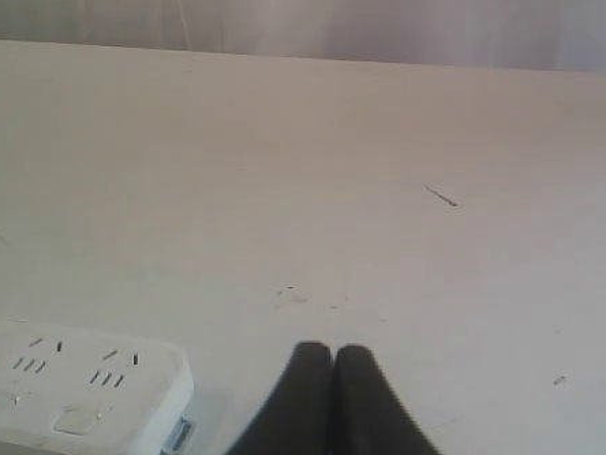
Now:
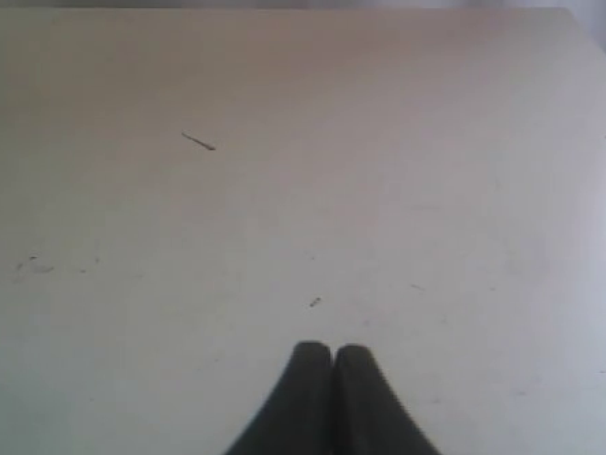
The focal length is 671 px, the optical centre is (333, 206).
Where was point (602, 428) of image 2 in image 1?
out of view
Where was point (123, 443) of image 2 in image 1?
out of view
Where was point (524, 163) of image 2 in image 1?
out of view
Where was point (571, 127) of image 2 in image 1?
out of view
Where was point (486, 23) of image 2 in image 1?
out of view
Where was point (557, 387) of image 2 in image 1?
out of view
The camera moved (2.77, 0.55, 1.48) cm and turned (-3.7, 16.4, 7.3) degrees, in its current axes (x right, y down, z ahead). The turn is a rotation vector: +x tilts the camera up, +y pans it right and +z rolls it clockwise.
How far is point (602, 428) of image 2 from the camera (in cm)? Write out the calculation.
Match in image 1: out of view, so can't triangulate
Depth ~ 26.6 cm
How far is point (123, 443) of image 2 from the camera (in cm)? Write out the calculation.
Match in image 1: out of view, so can't triangulate
Depth ~ 26.2 cm
